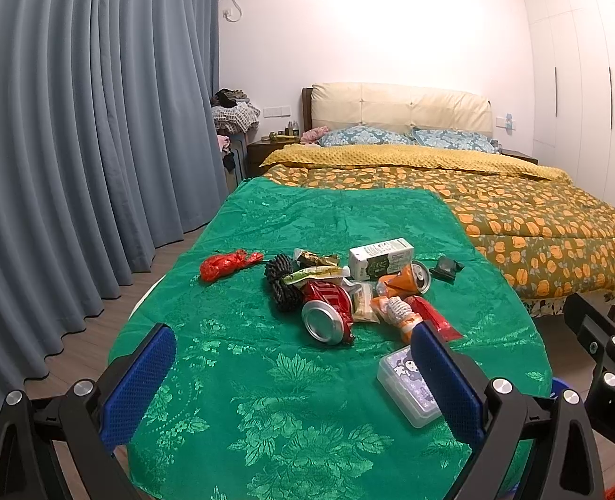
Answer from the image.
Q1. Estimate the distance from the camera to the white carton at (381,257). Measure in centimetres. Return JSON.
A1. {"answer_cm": 49}

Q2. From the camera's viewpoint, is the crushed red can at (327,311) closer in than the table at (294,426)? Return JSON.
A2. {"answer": false}

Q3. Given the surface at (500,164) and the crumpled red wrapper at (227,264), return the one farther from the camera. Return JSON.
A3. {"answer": "surface at (500,164)"}

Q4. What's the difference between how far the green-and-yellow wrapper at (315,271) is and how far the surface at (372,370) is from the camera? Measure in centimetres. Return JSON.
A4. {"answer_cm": 7}

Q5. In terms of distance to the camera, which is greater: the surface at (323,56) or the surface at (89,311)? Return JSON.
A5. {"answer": "surface at (323,56)"}

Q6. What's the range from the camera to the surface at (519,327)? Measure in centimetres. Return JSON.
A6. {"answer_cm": 34}

